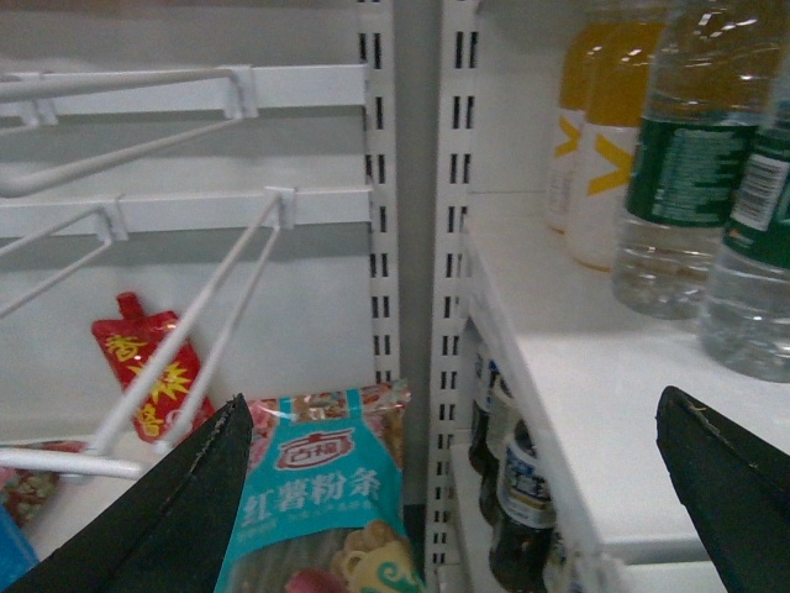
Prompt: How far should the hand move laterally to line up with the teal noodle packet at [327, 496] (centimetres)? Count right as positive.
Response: -7.5

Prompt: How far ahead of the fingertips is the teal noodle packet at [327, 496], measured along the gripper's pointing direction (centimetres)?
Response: 21.4

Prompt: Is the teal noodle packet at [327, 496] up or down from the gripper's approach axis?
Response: down

